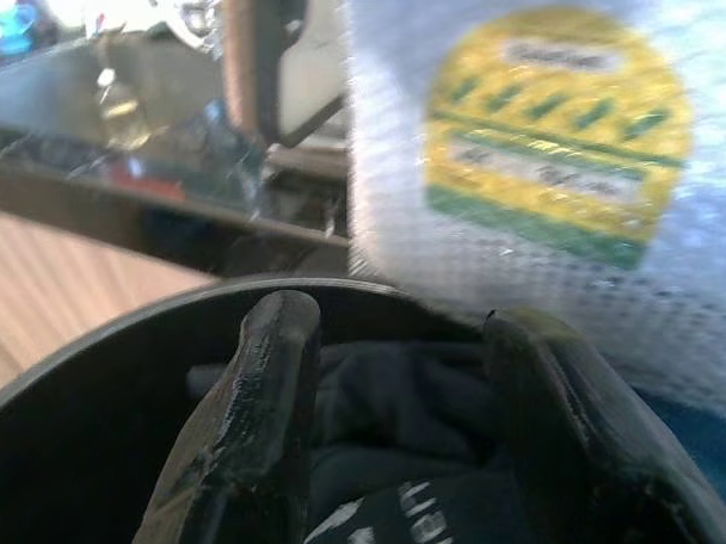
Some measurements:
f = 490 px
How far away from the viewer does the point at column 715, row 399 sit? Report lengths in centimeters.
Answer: 20.4 centimeters or so.
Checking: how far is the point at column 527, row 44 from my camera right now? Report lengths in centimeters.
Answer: The point at column 527, row 44 sits about 14.6 centimeters away.
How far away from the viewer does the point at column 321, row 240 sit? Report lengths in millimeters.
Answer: 431 millimeters or so.
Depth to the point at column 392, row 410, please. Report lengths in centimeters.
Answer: That's 20.0 centimeters.
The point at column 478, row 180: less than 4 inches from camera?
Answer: No
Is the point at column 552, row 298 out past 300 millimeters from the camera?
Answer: No
